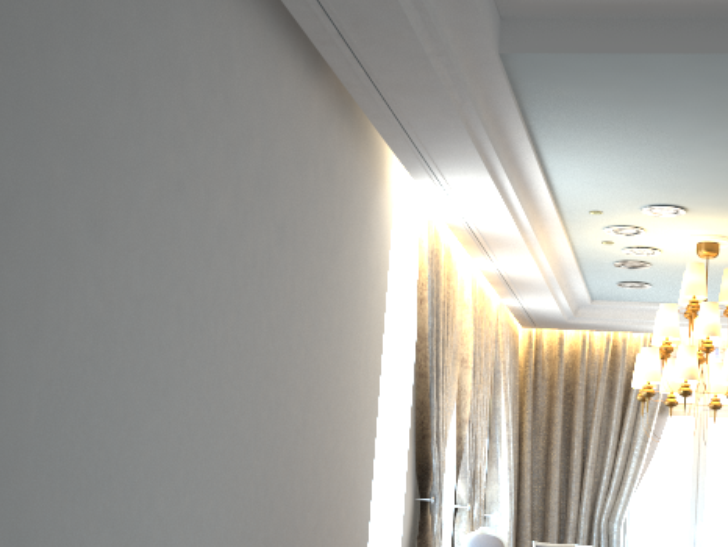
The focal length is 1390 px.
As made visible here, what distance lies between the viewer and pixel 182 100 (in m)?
7.14

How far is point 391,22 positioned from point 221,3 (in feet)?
3.52

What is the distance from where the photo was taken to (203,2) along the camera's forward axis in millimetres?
7406

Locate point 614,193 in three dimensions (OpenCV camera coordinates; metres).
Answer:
(2.29, -0.73, 12.66)

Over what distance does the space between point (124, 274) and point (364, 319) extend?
4794 mm

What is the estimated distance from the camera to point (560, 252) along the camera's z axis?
15159mm

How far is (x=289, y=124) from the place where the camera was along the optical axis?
29.4ft

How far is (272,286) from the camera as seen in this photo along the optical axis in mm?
8708

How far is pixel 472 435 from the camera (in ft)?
51.4

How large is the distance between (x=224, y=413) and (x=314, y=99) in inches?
103

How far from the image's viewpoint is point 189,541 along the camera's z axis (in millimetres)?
7398

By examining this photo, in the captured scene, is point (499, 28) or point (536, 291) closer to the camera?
point (499, 28)

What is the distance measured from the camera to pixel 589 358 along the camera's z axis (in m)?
19.3

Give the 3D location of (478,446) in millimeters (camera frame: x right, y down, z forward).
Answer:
(1317, 1980, 15760)

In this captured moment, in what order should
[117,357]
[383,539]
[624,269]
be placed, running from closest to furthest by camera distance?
[117,357]
[383,539]
[624,269]

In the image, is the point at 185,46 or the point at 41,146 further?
the point at 185,46

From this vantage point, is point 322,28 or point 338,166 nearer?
point 322,28

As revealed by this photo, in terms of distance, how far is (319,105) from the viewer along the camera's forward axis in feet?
31.6

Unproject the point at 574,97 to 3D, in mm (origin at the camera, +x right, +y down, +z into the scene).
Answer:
(1522, -1267, 10080)

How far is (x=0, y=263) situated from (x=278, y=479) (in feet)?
12.9

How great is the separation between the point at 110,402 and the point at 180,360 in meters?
0.88

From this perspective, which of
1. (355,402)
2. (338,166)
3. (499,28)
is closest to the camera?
(499,28)

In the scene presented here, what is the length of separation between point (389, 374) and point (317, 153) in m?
3.98
